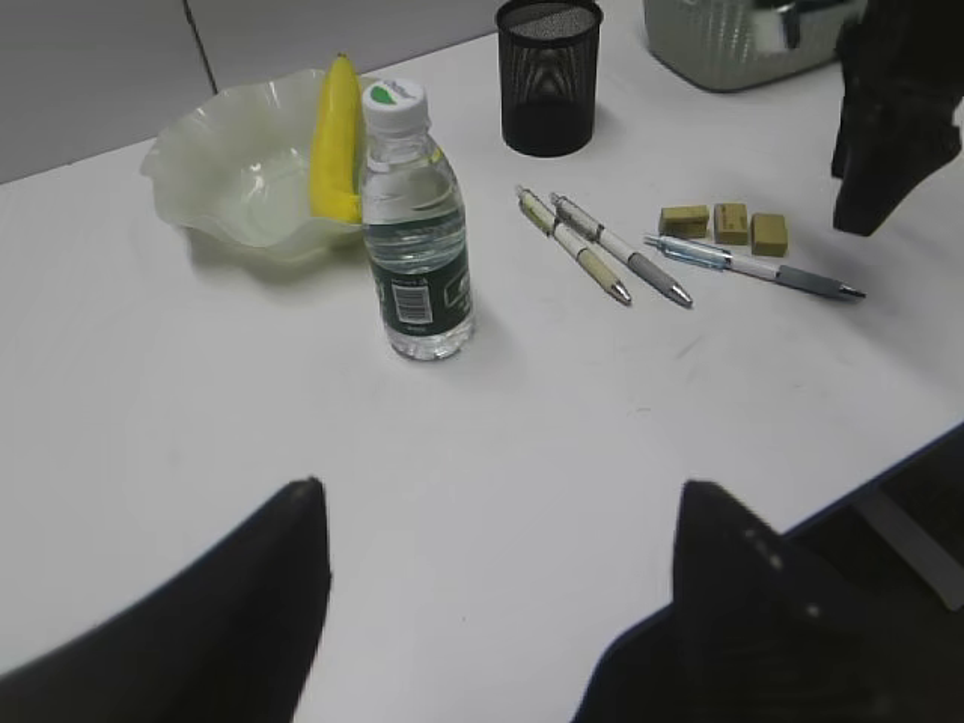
Question: Answer left or right: which side of the hand is the bottle at pixel [413, 211] on in the photo? Return JSON.
Answer: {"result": "left"}

Question: Is advancing the gripper 210 mm enough to take its fingertips past the yellow banana at pixel [333, 196]? Return JSON.
Answer: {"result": false}

Question: gripper too close to the yellow banana at pixel [333, 196]. which way should it move sideways, left or right? Return JSON.
Answer: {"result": "right"}

Question: Is 200 mm forward too far, in the sense that the gripper's fingertips would go past the bottle at pixel [413, 211]? Return JSON.
Answer: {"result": false}

